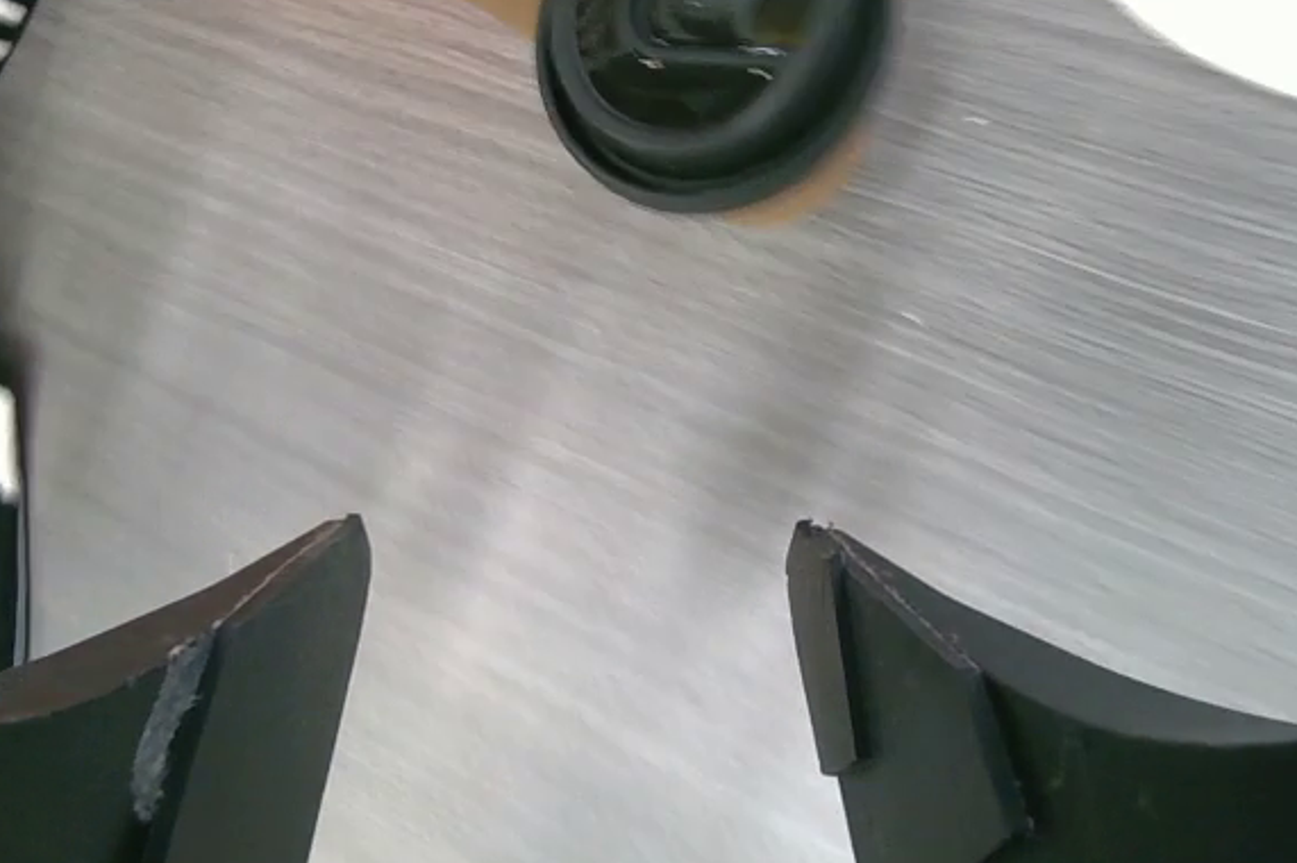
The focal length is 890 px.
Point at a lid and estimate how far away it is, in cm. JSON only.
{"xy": [712, 19], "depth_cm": 20.4}
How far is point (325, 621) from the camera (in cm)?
12.7
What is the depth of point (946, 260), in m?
0.281
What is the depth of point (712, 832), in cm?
30.8
